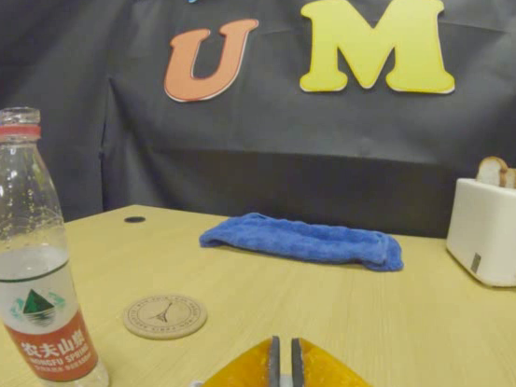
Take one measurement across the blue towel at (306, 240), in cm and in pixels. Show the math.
Physical span ≈ 35.1 cm
Edges: (212, 227), (400, 253)
Apparent span = √((400 − 212)² + (253 − 227)²) = 190 px
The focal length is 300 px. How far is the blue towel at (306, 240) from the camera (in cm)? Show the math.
Depth = focal length × physical span ÷ apparent span = 300 × 35.1 ÷ 190 = 55.4 cm
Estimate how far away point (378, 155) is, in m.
0.601
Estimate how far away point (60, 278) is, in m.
0.130
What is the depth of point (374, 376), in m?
0.203
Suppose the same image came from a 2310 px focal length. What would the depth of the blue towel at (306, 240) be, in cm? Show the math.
Depth = focal length × physical span ÷ apparent span = 2310 × 35.1 ÷ 190 = 426.7 cm
